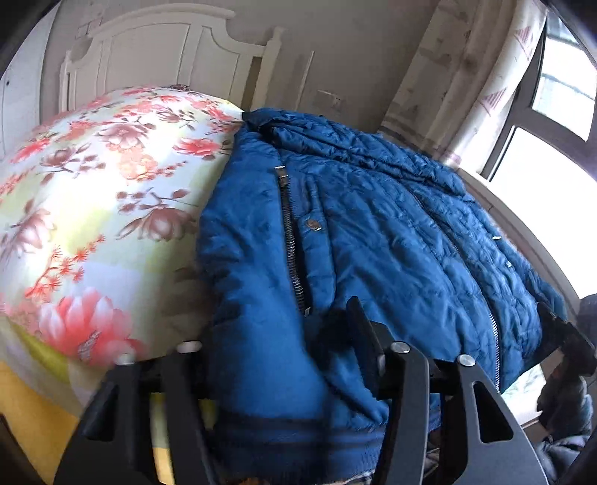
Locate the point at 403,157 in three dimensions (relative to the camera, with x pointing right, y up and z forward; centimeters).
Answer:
(18.8, 16.1, 36.6)

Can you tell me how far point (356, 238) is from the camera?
0.577ft

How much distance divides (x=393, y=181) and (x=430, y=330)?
24.8 centimetres

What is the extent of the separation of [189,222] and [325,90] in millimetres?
1217

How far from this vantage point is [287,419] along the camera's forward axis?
66mm

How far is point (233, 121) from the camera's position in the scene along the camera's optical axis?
0.434 m

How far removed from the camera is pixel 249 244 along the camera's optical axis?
142mm

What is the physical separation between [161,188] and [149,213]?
0.043 meters

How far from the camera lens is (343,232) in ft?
0.584

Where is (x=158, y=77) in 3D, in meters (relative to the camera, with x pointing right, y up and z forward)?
(-0.756, 0.901, 0.805)

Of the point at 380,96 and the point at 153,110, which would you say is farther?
the point at 380,96

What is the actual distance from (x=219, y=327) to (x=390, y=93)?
1439mm

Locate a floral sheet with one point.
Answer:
(93, 194)

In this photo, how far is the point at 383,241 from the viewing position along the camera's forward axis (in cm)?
18.2

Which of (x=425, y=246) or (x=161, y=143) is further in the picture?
(x=161, y=143)

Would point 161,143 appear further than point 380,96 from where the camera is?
No

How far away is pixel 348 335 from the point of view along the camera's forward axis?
0.367ft

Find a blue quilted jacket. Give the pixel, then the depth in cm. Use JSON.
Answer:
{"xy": [373, 231], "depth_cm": 18.9}

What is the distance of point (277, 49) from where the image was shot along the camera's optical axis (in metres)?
0.827

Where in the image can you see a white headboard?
[156,49]
